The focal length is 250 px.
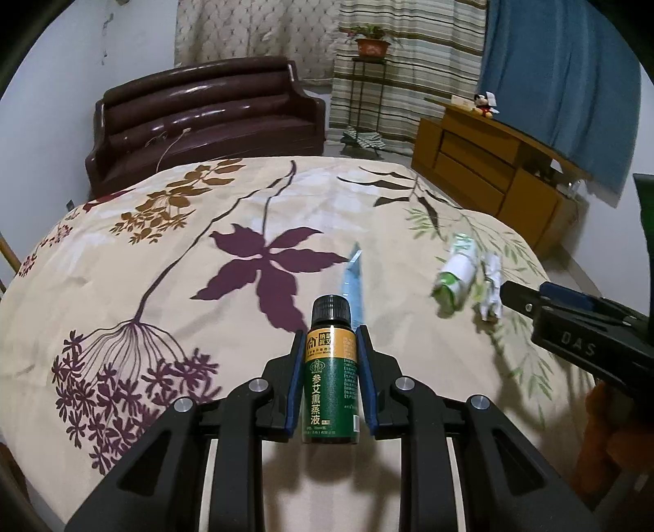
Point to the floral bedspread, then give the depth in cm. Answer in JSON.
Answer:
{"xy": [164, 246], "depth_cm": 21.6}

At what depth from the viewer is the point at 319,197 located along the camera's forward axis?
0.280 meters

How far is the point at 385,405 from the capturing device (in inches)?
2.79

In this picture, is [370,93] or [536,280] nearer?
[536,280]

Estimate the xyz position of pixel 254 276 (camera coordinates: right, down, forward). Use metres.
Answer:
(-0.061, 0.001, 0.196)

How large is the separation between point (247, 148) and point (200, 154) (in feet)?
1.140

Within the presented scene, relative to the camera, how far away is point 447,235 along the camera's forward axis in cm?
25.9

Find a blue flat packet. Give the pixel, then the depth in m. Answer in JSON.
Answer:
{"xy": [354, 287], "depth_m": 0.182}

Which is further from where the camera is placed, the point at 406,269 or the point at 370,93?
the point at 370,93

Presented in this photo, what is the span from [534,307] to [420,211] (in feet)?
0.653

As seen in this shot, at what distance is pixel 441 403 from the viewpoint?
6.8 cm

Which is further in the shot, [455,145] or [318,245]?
[455,145]

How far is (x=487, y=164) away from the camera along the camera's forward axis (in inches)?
49.00

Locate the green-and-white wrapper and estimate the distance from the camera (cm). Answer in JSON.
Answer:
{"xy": [456, 278], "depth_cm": 17.8}

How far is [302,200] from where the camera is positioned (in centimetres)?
27.7

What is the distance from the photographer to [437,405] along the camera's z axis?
0.066m

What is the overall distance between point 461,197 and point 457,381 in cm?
177.4

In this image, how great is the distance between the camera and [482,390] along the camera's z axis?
137mm

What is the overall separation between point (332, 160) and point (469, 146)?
1.452 m

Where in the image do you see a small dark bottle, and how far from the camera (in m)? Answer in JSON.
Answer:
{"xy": [330, 368], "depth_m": 0.096}

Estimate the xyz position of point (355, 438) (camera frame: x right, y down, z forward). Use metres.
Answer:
(0.010, 0.065, 0.085)
